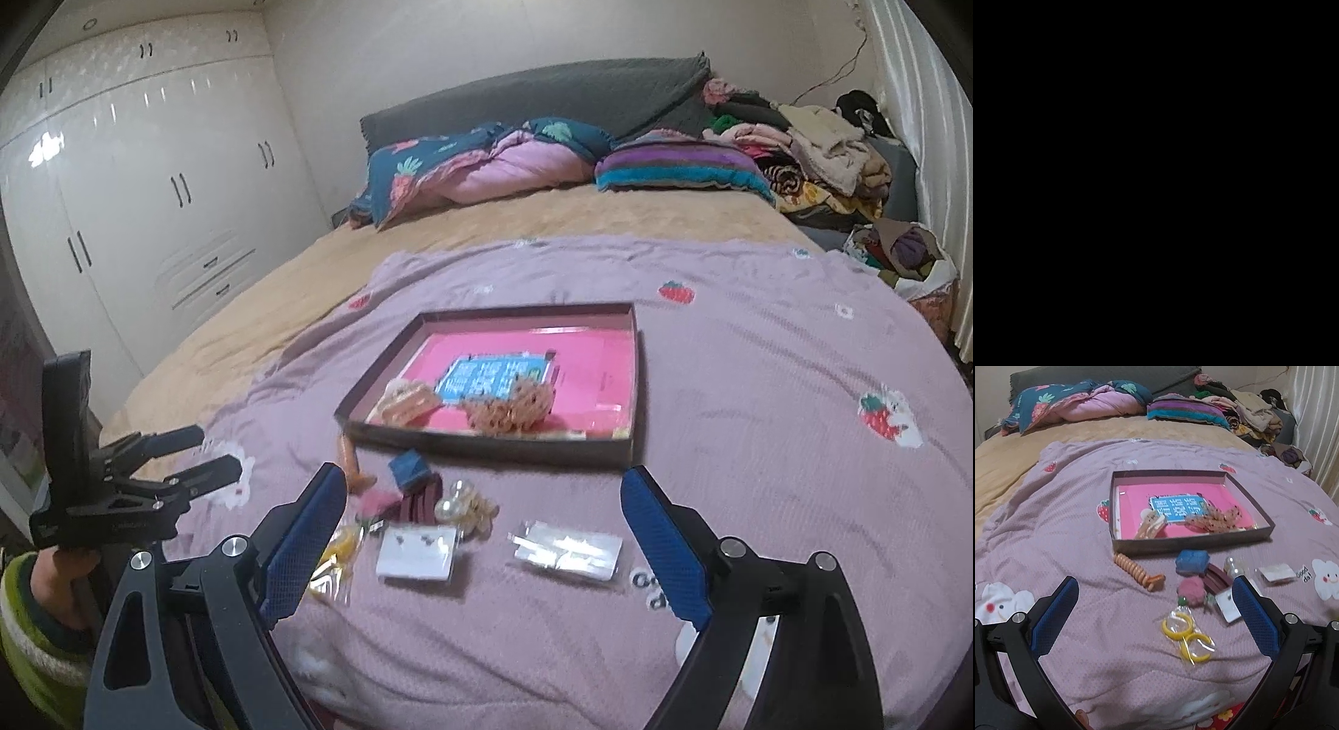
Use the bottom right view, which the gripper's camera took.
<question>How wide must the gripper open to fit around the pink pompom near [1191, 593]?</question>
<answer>3.6 cm</answer>
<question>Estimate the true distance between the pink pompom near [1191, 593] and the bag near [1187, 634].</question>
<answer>5.2 cm</answer>
